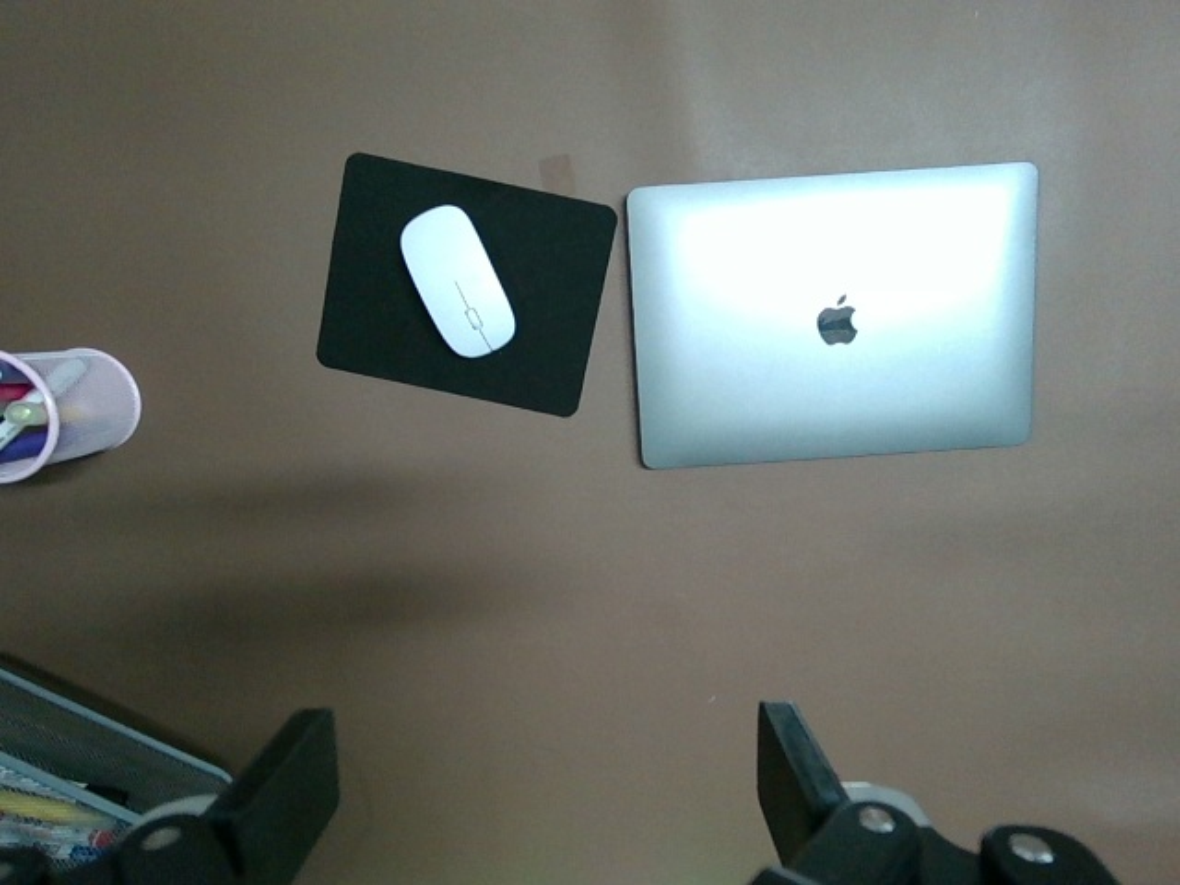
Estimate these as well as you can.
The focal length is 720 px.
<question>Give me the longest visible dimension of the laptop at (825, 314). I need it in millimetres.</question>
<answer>303</answer>
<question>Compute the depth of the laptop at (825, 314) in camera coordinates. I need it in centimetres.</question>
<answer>54</answer>
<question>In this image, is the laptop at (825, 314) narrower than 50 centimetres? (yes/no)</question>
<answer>yes</answer>
